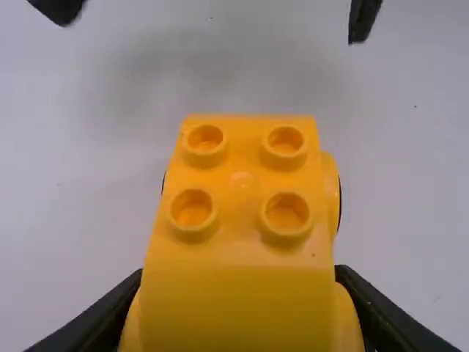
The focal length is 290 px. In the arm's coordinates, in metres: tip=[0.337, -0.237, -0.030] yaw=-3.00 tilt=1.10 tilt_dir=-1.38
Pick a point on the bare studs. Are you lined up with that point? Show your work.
Bare studs: at (286, 214)
Going straight down, the gripper lands at: (242, 282)
Error right in the image ≈ 0.014 m
Error up in the image ≈ 0.006 m
Image right, in the arm's axes = (cos(yaw), sin(yaw)) = (cos(-3.00), sin(-3.00)) = (-0.990, -0.141)
Image up, in the arm's axes = (-sin(yaw), cos(yaw)) = (0.141, -0.990)
Move = error right * image right + error up * image up = 0.014 * (-0.990, -0.141) + 0.006 * (0.141, -0.990) = (-0.013, -0.008) m
New position = tip + move = (0.337, -0.237) + (-0.013, -0.008) = (0.324, -0.245) m
Distance to move = sqrt((-0.013)^2 + (-0.008)^2) = 0.015 m
Lined up (within 0.02 m)? 0.015 < 0.02, so yes
